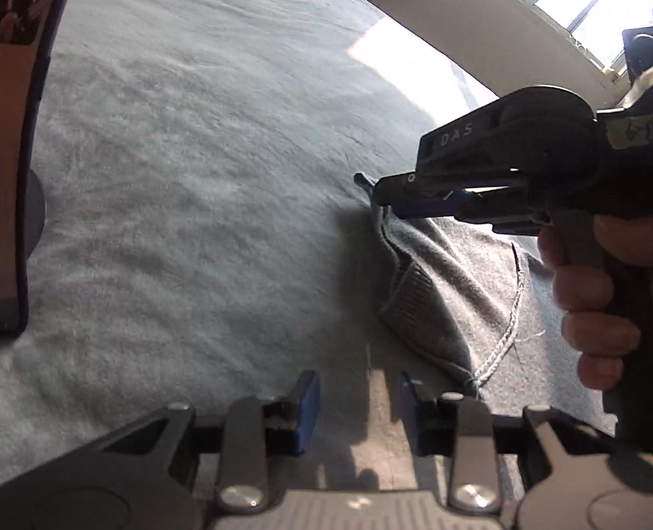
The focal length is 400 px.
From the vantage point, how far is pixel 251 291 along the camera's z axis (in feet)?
0.60

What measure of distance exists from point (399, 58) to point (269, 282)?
712 mm

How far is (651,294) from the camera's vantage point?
0.367 feet

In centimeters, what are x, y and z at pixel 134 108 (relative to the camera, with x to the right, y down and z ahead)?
(-12.6, -10.2, 22.5)

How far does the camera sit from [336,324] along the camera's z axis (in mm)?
196

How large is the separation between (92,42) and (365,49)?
50.5 centimetres

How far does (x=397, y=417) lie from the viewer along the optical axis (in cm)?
17.6

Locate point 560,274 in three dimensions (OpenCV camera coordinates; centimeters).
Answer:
(9.6, 0.3, 14.5)

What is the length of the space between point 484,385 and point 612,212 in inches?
5.17

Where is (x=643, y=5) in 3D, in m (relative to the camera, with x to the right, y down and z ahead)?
(1.890, -1.665, 1.466)

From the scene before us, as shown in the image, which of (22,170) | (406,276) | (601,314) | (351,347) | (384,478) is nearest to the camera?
(22,170)

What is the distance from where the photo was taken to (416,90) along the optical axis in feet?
2.01

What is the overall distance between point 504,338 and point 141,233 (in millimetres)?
237

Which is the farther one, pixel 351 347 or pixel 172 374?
pixel 351 347

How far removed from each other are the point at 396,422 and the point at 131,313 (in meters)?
0.13

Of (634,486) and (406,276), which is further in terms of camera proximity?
(406,276)

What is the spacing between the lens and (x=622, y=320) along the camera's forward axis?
12.2 cm

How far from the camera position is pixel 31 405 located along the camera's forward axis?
4.04 inches

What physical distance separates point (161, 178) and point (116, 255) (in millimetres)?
58

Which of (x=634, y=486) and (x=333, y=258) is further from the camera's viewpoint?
(x=333, y=258)

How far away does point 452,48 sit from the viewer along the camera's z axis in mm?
2029

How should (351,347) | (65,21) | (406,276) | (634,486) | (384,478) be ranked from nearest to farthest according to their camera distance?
(634,486), (384,478), (351,347), (406,276), (65,21)

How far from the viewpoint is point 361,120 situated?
38.8cm
